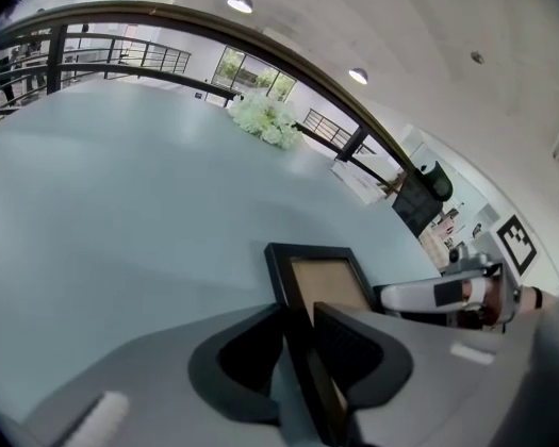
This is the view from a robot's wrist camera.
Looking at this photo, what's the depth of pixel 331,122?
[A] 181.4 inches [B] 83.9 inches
A

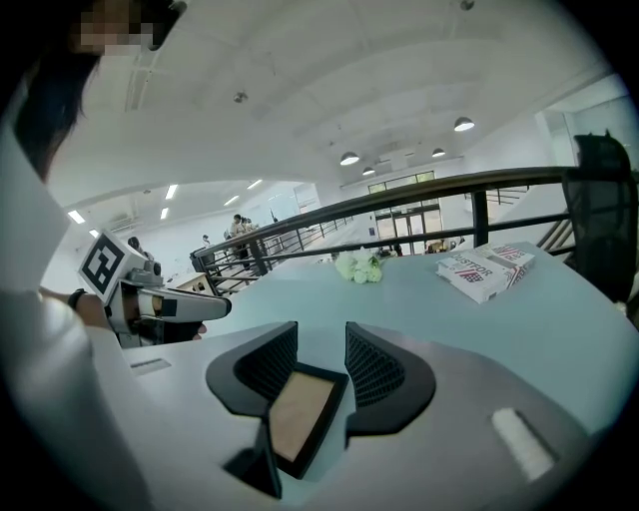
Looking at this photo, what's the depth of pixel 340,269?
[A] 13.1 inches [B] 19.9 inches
B

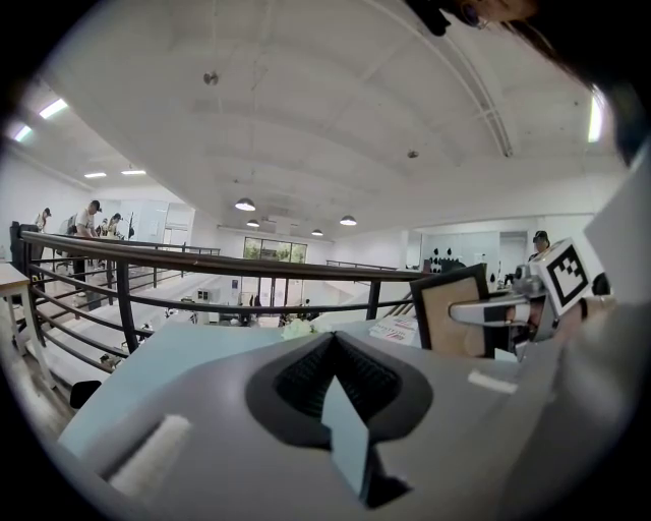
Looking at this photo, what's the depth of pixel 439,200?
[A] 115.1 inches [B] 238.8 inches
A

